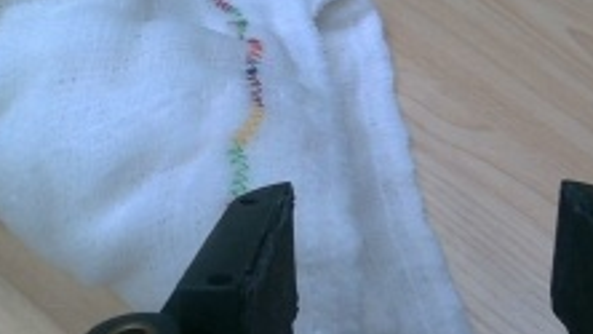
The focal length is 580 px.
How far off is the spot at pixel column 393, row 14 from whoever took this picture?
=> 220 mm
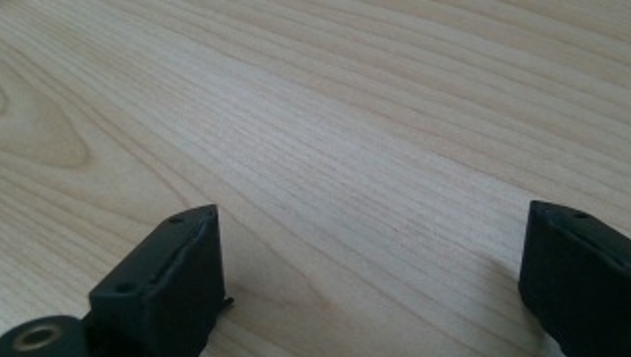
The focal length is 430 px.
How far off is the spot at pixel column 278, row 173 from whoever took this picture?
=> 123 mm
